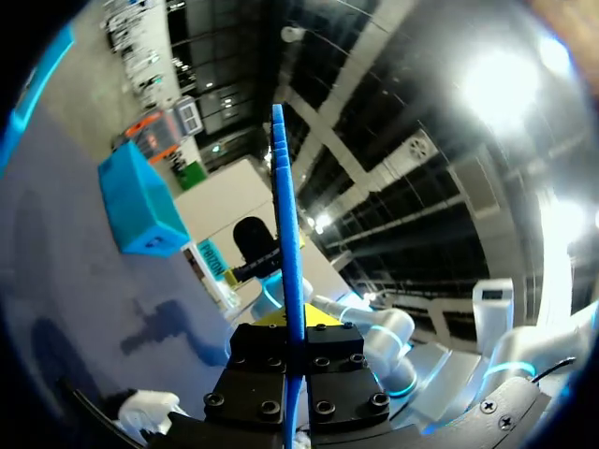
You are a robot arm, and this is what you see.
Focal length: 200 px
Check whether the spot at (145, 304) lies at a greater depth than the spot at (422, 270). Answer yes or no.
no

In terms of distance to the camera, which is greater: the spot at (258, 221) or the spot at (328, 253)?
Of the spot at (258, 221) and the spot at (328, 253), the camera is farther from the spot at (328, 253).

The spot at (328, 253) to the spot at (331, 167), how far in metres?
The spot at (328, 253) and the spot at (331, 167) sit about 3.37 m from each other.

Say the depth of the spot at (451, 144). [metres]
The spot at (451, 144) lies at roughly 2.69 m from the camera.

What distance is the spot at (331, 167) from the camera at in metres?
Measured from the camera, the spot at (331, 167) is 5.84 m away.

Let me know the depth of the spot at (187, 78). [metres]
The spot at (187, 78) has a depth from the camera of 4.38 m.

